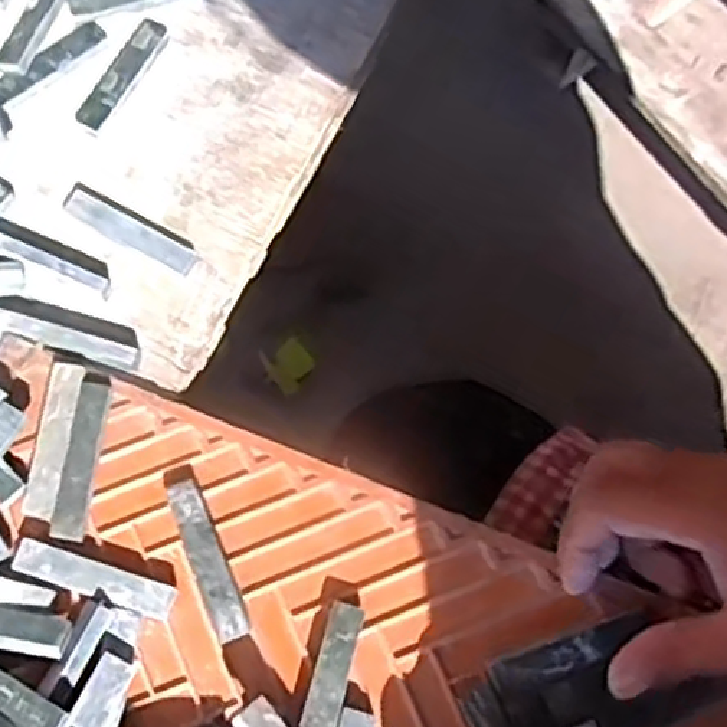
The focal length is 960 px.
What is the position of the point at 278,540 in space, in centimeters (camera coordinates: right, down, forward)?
(-3.4, 7.1, 37.7)

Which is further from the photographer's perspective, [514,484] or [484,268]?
[484,268]

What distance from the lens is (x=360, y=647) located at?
36.4cm

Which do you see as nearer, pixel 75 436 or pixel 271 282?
pixel 75 436

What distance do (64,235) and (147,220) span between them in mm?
38

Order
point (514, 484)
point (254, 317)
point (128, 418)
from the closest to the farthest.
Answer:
1. point (128, 418)
2. point (514, 484)
3. point (254, 317)

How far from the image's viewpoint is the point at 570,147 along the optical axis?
97.4cm

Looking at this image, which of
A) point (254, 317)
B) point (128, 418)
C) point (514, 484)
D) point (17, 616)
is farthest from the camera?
point (254, 317)

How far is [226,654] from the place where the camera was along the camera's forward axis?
360 mm

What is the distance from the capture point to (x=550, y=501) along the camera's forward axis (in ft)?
1.431

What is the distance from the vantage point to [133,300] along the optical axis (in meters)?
0.409

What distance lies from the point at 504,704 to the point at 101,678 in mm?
148

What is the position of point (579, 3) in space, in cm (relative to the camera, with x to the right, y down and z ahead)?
(19.7, -33.4, 94.2)

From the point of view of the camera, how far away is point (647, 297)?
3.074 feet

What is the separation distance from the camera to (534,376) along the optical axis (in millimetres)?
913

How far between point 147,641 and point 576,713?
0.529 feet

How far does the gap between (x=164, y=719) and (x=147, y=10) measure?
0.317 meters

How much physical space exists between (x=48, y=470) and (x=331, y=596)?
0.401ft

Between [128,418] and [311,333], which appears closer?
[128,418]

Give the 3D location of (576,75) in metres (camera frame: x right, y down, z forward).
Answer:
(0.203, -0.278, 0.978)

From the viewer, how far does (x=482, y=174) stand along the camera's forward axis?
0.954 m

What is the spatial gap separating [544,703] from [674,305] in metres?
0.642

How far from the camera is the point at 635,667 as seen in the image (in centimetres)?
33.6
